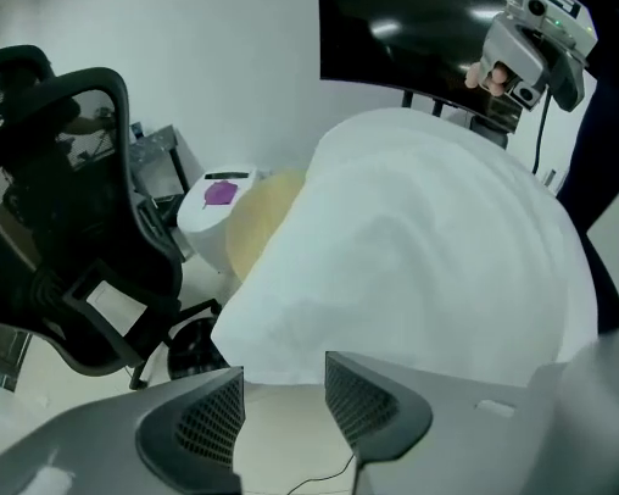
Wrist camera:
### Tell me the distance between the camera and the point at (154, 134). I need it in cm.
74.5 cm

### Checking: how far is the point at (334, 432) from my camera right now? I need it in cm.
55.4 cm

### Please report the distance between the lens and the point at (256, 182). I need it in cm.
105.1 cm

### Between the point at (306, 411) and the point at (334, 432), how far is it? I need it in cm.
15.1 cm

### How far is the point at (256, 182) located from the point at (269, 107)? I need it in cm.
47.0 cm

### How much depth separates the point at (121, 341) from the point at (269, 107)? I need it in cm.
68.7 cm

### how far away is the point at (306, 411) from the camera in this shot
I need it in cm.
61.7 cm

